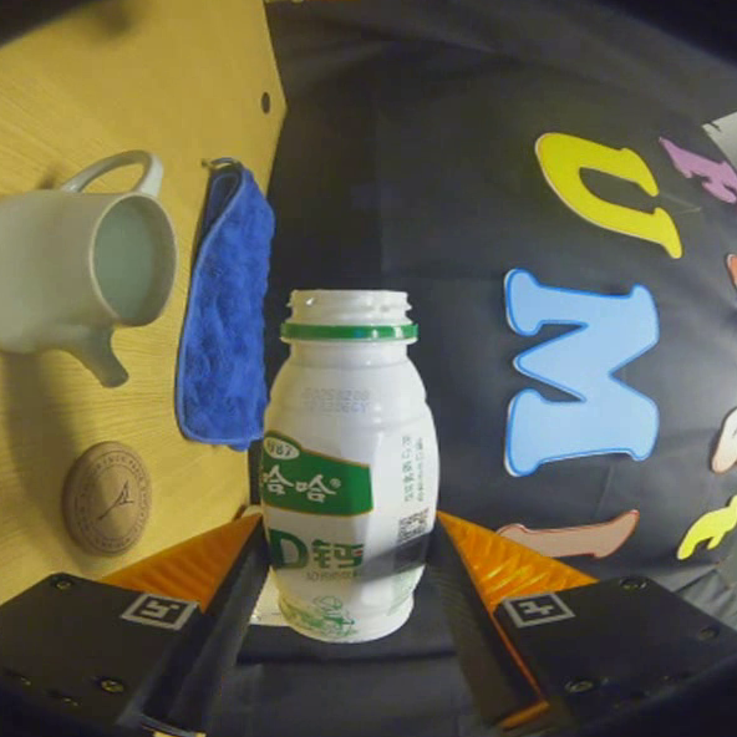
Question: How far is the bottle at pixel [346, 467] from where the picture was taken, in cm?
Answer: 10.6

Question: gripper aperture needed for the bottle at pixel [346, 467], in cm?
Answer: 5.4

